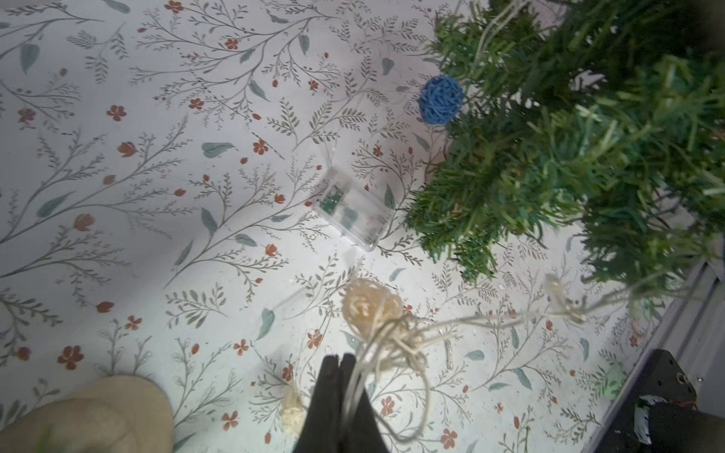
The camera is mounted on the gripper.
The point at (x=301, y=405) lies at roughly 23.2 cm from the camera.
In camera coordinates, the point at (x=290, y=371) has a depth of 23.6 cm.
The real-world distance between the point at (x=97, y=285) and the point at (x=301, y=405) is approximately 20.4 cm.
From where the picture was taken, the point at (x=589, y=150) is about 12.3 cm away.
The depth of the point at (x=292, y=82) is 30.7 cm.
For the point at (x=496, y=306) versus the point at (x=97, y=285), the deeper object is the point at (x=496, y=306).
